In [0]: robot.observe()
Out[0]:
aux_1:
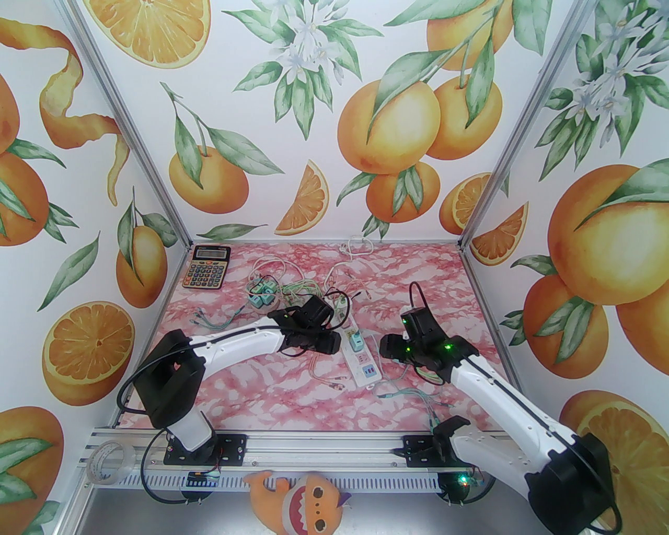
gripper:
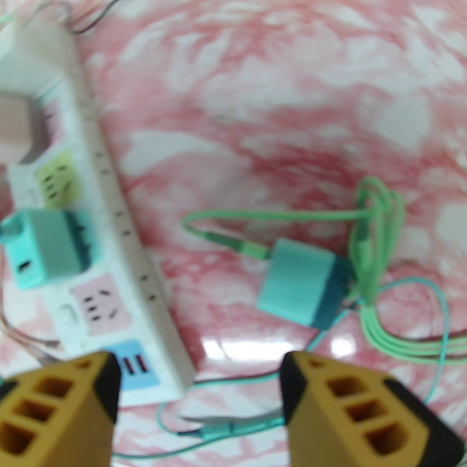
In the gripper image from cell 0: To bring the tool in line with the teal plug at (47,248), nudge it left.
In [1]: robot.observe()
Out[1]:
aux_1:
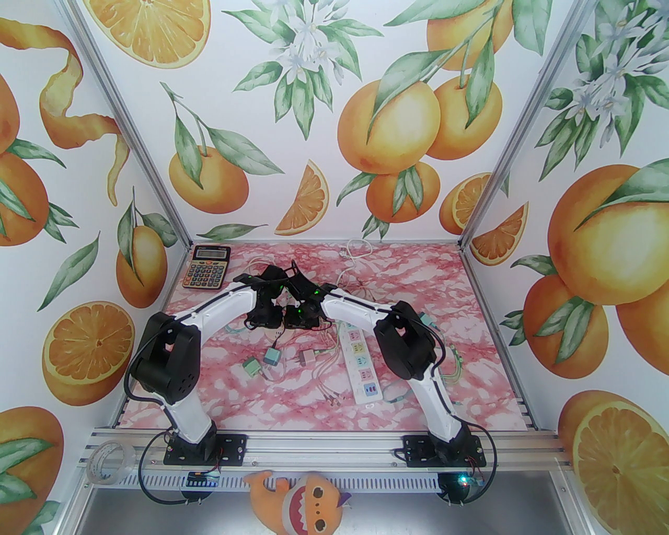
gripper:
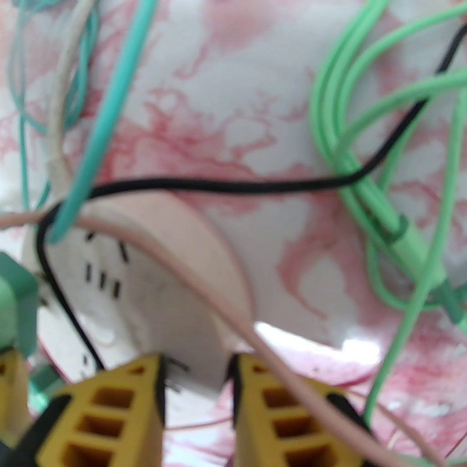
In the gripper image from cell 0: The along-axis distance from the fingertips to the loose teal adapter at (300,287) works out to 2 inches.
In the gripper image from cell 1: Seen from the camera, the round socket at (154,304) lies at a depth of 3 inches.
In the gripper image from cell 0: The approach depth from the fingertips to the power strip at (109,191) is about 4 inches.
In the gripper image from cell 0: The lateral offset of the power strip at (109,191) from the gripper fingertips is 2 inches left.
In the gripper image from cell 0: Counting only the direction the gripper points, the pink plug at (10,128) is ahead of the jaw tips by 4 inches.
